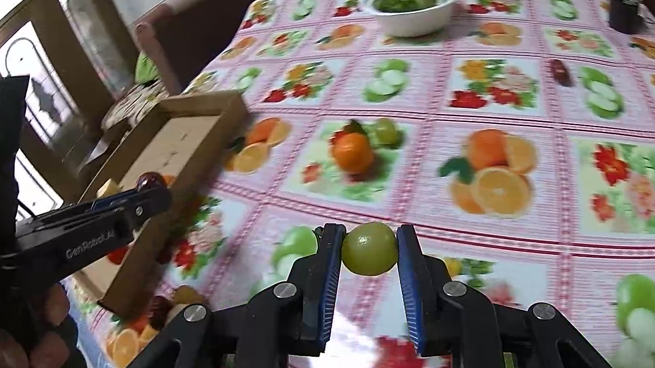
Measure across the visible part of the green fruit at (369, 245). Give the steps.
Real size ≈ 2.1 cm
Edges: (369, 222), (369, 275)
Size in the image = 275 − 222 = 53 px
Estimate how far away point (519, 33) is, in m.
0.356
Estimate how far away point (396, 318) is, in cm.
16.2
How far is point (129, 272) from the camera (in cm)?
19.4
